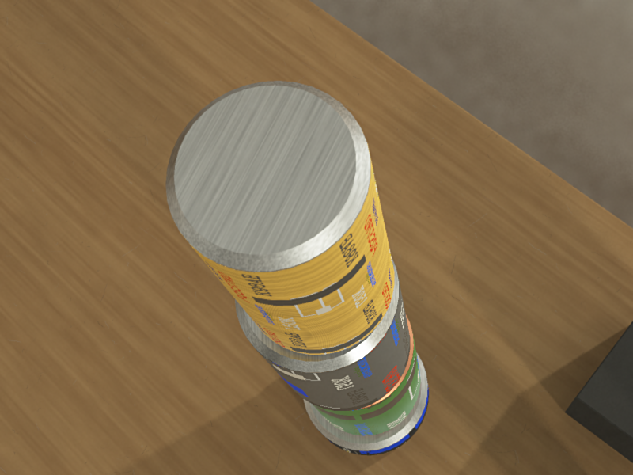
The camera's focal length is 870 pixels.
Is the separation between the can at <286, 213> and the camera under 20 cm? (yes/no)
No
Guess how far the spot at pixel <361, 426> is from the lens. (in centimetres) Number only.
53.4
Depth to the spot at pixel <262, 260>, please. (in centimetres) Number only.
26.3
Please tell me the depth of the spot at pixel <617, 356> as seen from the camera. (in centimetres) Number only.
54.6
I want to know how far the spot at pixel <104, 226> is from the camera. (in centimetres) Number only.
69.9
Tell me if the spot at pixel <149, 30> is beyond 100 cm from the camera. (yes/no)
No
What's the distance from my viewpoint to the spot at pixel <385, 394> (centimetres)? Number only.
46.8
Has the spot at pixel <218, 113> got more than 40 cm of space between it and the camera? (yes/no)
No
